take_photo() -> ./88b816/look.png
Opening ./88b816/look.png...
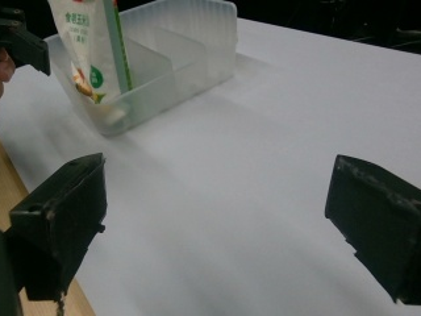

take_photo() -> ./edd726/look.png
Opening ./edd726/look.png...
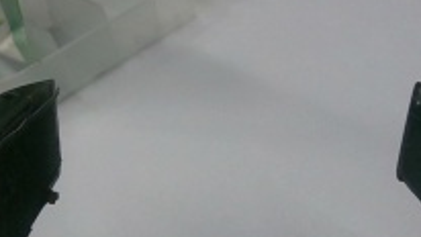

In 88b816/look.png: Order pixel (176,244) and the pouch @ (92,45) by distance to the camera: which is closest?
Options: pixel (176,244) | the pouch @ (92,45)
pixel (176,244)
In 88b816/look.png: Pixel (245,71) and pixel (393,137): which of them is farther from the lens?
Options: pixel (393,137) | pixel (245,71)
pixel (245,71)
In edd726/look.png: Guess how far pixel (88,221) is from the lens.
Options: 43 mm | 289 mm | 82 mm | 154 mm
289 mm
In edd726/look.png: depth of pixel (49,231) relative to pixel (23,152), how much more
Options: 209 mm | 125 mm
209 mm
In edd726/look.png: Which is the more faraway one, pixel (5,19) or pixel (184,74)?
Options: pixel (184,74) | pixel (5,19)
pixel (184,74)
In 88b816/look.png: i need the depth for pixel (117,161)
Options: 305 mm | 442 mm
305 mm
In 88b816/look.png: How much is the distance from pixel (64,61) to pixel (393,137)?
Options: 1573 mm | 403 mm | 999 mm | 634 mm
403 mm
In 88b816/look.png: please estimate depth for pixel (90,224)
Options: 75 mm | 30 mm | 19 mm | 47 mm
75 mm
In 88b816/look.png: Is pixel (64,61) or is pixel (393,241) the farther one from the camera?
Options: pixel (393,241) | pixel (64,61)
pixel (64,61)
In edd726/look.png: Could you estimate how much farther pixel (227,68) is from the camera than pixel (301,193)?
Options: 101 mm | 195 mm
101 mm
